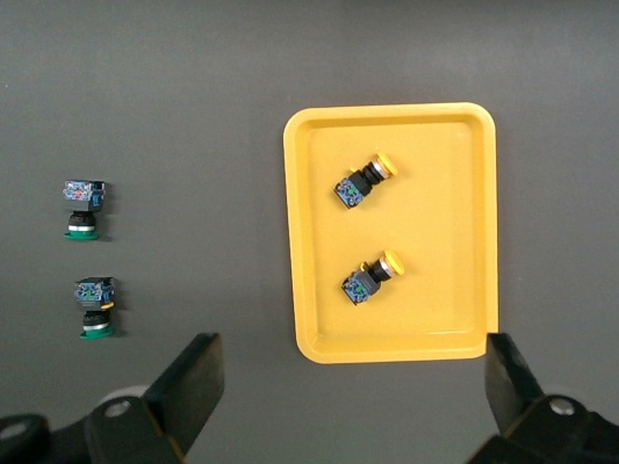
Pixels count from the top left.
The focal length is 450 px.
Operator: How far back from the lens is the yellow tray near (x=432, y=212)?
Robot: About 60.0 cm.
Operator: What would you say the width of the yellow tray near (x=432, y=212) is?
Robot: About 26.4 cm.
